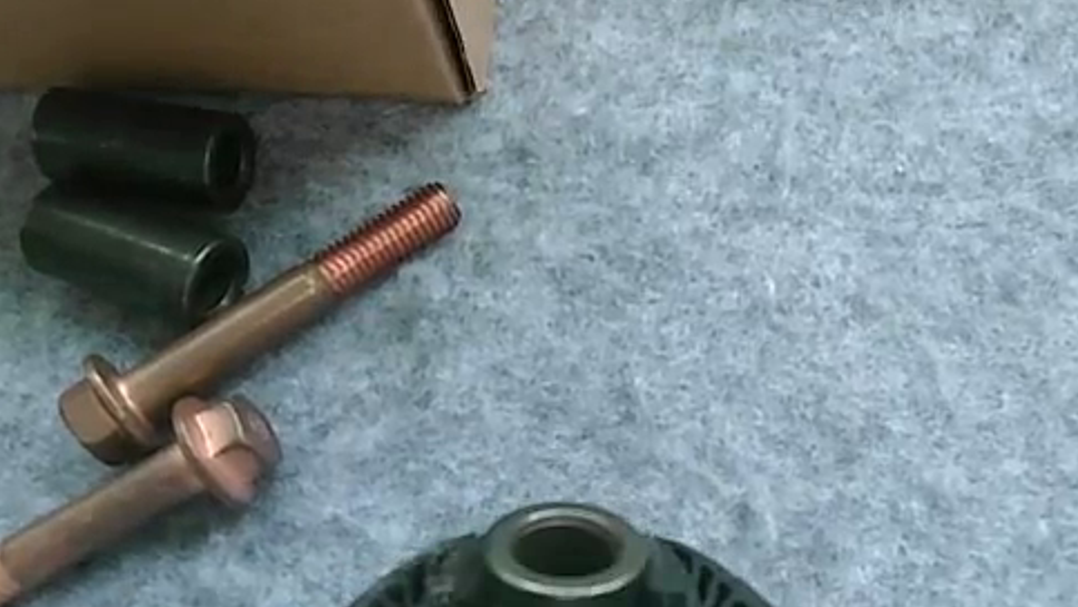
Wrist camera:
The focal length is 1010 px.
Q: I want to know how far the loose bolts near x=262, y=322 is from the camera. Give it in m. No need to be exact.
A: 0.18m.
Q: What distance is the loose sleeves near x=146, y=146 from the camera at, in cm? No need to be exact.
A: 18cm.
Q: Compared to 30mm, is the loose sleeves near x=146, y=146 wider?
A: No.
